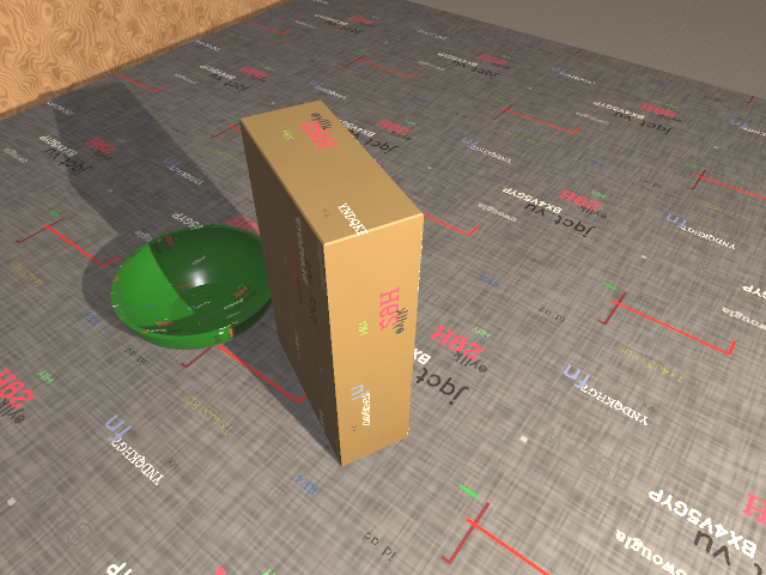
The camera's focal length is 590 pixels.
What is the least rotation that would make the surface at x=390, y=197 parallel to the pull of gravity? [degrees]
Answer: 90°
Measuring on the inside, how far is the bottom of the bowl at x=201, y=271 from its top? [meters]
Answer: 0.035 metres
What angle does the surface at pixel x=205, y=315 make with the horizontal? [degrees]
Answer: 0°
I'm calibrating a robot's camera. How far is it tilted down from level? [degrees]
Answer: 45°
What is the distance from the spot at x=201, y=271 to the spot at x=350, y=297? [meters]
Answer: 0.261 metres
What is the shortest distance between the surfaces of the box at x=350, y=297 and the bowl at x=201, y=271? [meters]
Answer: 0.007 metres
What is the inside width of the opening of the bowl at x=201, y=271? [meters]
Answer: 0.118 metres
